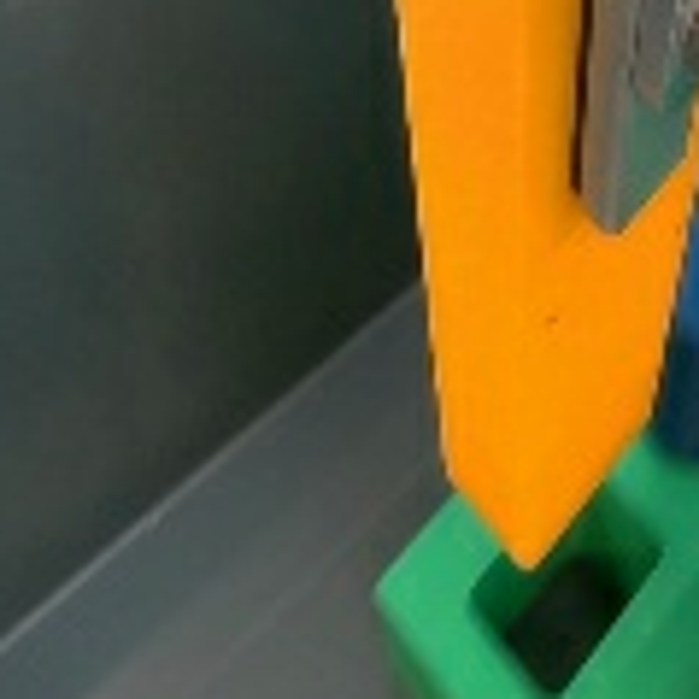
Say the depth of the spot at pixel 102,431. (in inches)
13.0 inches
Is the spot at pixel 484,261 in front of the spot at pixel 525,73, as seen from the camera? (yes/no)
no
Guess how far the spot at pixel 649,590 is from the lens. (in inches)
10.2 inches
Give me the depth of the spot at pixel 613,443. (in inches)
9.3 inches
